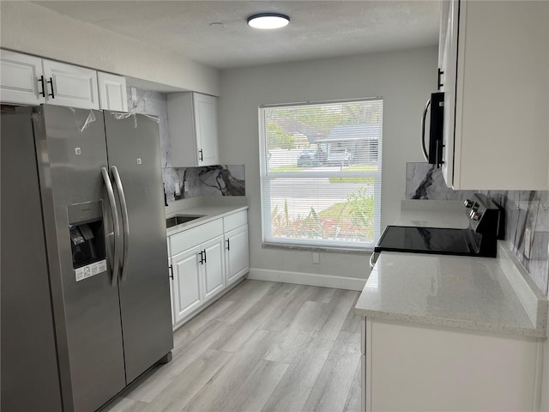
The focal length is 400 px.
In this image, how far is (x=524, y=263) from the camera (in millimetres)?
1586

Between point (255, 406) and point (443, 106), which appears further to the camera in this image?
point (255, 406)

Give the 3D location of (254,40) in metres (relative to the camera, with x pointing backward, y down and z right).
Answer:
(-3.15, -1.32, -0.16)

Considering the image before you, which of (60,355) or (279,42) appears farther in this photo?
(279,42)

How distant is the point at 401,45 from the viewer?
3.43 metres

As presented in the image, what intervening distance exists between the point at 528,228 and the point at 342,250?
2.60 metres

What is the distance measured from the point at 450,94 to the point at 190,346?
254cm

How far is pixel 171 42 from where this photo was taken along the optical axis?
3098 mm

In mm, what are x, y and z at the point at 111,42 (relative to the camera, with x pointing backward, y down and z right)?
(-2781, -1150, -1144)

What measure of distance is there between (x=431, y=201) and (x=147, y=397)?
9.29 feet

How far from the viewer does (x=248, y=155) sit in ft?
14.2

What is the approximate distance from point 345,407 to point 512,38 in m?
1.98

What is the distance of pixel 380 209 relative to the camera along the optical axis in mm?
3898

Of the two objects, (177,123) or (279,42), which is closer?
(279,42)

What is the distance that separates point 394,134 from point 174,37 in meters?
2.11

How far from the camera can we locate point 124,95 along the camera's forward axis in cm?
291

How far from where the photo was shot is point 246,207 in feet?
14.4

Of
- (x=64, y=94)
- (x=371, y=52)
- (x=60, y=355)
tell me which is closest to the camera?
(x=60, y=355)

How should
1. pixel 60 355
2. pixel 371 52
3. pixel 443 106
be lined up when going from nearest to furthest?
pixel 443 106, pixel 60 355, pixel 371 52

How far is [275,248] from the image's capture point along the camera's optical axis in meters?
4.39

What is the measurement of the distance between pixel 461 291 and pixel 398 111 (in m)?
2.41

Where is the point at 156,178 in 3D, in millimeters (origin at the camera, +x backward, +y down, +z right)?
(-2578, -176, -769)

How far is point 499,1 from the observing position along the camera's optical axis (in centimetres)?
120
